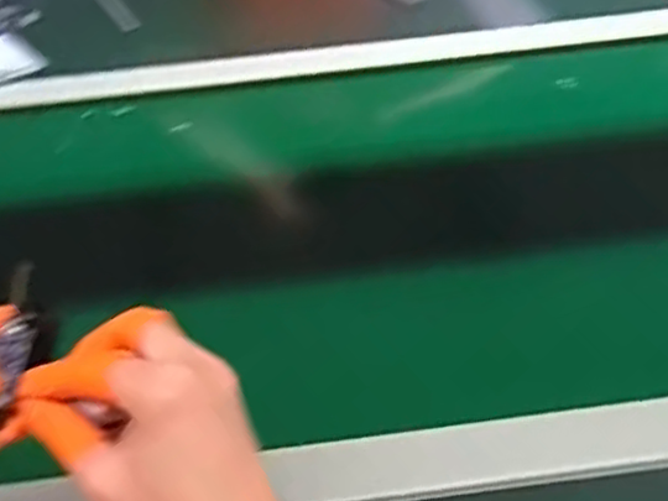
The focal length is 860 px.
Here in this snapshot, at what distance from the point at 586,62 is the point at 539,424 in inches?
17.26

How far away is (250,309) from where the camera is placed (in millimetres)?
594

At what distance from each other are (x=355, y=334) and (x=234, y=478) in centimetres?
32.7

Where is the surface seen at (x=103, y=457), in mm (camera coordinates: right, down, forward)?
(-84, 75, 300)

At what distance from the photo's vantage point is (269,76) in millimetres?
796

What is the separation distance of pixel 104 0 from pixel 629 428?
75.0cm

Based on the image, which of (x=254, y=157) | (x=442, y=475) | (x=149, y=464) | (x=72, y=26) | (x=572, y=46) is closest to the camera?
(x=149, y=464)

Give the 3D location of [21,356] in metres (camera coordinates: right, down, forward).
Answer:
(-0.125, 0.043, 0.331)

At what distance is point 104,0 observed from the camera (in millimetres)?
969

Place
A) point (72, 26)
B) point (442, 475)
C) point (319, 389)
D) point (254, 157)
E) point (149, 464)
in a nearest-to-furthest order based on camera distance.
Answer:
point (149, 464)
point (442, 475)
point (319, 389)
point (254, 157)
point (72, 26)

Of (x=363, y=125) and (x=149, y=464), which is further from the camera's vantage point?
(x=363, y=125)

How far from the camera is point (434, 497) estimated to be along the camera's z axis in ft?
1.454

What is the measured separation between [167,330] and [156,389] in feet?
0.097

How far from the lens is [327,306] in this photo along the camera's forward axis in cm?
60.3

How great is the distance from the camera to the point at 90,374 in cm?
31.5

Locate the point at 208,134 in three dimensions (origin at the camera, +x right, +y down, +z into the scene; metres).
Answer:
(-0.109, -0.100, 0.737)

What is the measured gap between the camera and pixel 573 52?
2.700ft

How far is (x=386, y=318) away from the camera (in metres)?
0.608

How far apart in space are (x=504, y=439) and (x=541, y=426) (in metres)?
0.025

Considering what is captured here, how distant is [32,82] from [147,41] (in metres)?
0.242

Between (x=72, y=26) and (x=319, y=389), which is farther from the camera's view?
(x=72, y=26)

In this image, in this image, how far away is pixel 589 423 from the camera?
0.481 meters

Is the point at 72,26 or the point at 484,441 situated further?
the point at 72,26
